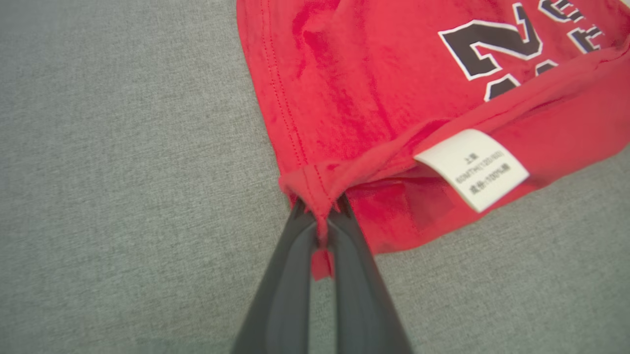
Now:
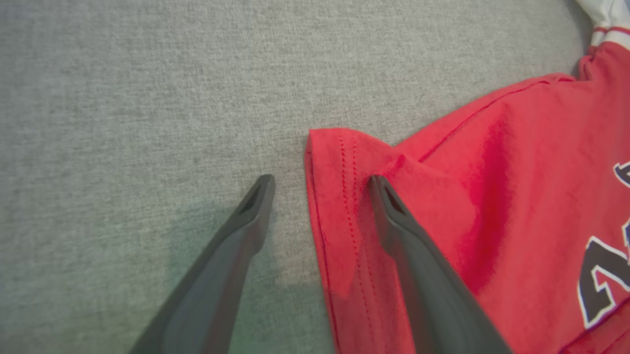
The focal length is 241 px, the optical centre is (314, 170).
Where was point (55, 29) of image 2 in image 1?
[127, 60]
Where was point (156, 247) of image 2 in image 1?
[188, 168]
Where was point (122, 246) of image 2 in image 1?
[169, 169]
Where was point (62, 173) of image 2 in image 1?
[136, 133]
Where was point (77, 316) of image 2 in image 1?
[144, 211]
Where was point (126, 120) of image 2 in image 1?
[168, 100]
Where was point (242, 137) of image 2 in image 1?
[236, 100]
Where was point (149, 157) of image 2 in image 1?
[182, 119]
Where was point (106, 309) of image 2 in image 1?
[160, 206]
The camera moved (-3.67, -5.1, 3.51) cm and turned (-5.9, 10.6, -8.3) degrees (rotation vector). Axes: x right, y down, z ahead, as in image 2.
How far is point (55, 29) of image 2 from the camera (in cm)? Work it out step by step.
Match in image 1: (127, 60)
Lens distortion: too large to triangulate
Depth ≈ 8.1 cm
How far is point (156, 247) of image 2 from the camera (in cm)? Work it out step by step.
Match in image 1: (188, 168)
Lens distortion: small
With the camera's turn undone = (188, 168) rotated by (5.9, -10.6, 8.3) degrees = (126, 117)
Parallax in y = 117 - 247 = -130 px
Pixels from centre = 117 - 170 = -53 px
Depth = (focal length * move down - pixels from centre * move ahead) / parallax = (241 * (-5.1) - (-53) * 3.51) / (-130) = (-1229.1 - (-186.03)) / (-130) = -1043.07 / (-130) = 8.0 cm
